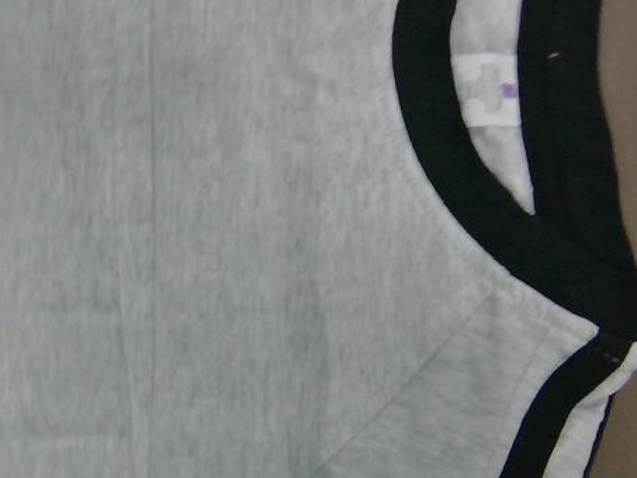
Give me the range from the camera to point column 506, row 276.
A: 371 mm B: 639 mm C: 216 mm D: 125 mm
Answer: C
How far away does point column 478, row 76 sit from the point where this was shot?
A: 105 mm B: 229 mm C: 500 mm
Answer: B
How far do you reckon point column 134, row 220 is from point column 596, row 106?
A: 94 mm B: 161 mm
Answer: B
From the camera, how far is point column 596, row 106?
A: 228 mm B: 498 mm
Answer: A
Point column 610, row 59 is less than 400 mm from camera, true?
A: Yes B: No
Answer: A
Estimate how far from the lens point column 336, row 118 is.
A: 225 mm B: 142 mm
Answer: A
Less than 170 mm from the camera: is that where point column 616, row 328 is?
A: Yes B: No
Answer: B
Find the depth of point column 134, row 220.
A: 409 mm B: 216 mm
Answer: B
